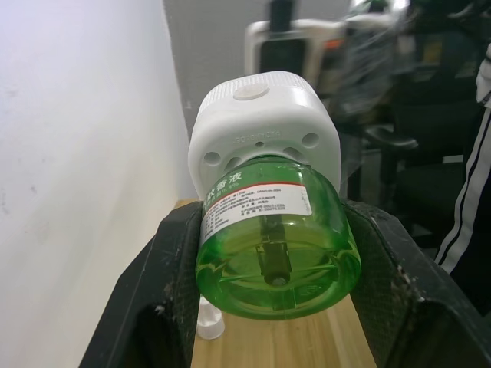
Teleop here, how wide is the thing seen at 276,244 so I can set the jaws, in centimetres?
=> 3.6
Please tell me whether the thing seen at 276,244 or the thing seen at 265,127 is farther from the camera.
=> thing seen at 265,127
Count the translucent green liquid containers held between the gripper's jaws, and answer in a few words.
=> One container
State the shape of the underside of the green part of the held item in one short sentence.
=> It is rounded, like a wide oval.
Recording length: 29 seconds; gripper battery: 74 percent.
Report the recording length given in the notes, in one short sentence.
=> The recording length is 29 seconds.
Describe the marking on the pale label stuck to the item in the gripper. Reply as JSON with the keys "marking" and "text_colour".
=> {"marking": "several lines of small printed text", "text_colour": "dark"}
